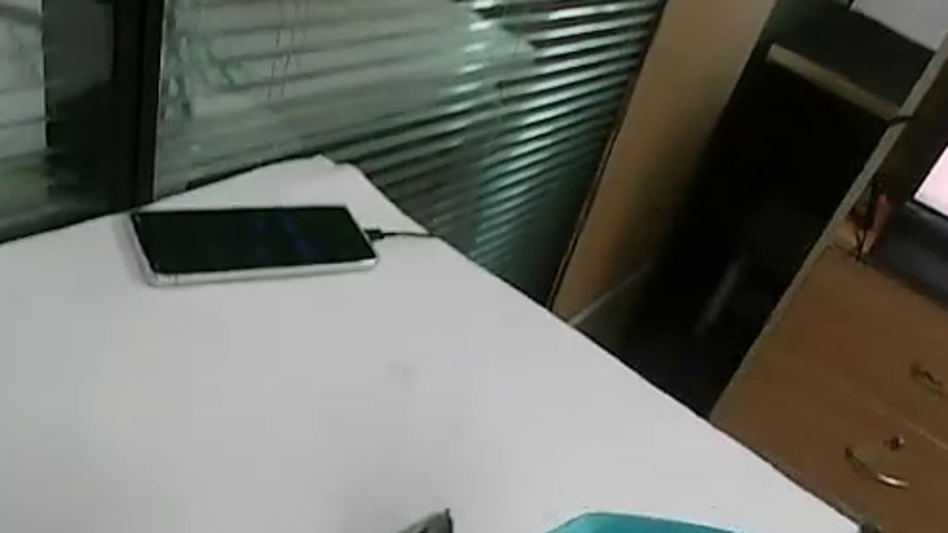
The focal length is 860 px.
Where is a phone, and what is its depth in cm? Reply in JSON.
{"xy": [251, 241], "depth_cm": 64.4}
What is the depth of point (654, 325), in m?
2.014
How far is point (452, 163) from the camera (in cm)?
102.3
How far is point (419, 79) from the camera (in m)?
0.892
